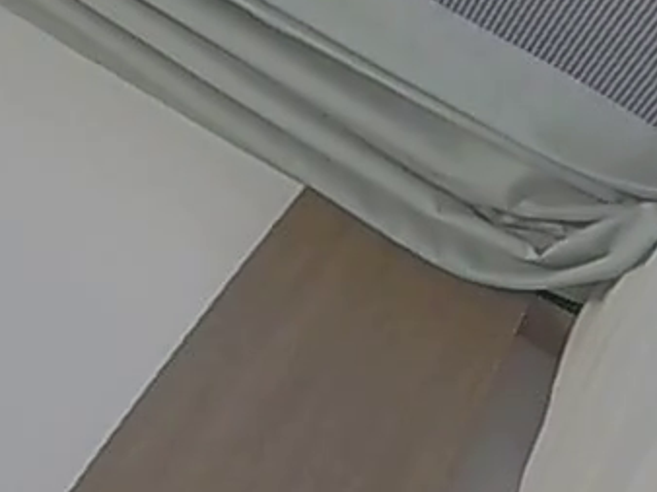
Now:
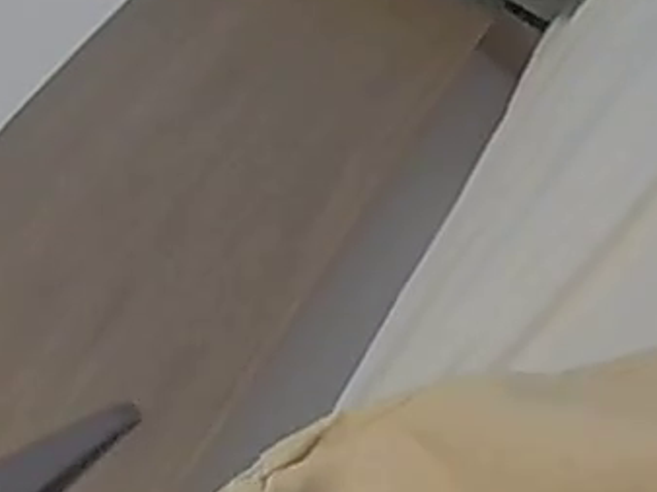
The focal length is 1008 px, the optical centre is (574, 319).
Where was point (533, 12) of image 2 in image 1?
[565, 298]
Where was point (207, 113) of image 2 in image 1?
[278, 426]
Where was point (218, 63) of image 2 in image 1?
[283, 377]
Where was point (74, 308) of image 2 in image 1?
out of view
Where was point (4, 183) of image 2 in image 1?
out of view
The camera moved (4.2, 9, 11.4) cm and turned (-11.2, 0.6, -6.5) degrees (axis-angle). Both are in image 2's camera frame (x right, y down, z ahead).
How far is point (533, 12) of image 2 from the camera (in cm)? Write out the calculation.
Match in image 1: (565, 298)
Lens distortion: too large to triangulate
Estimated depth ≈ 139.2 cm
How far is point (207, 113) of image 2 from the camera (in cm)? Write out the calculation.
Match in image 1: (278, 426)
Lens distortion: too large to triangulate
Estimated depth ≈ 113.9 cm
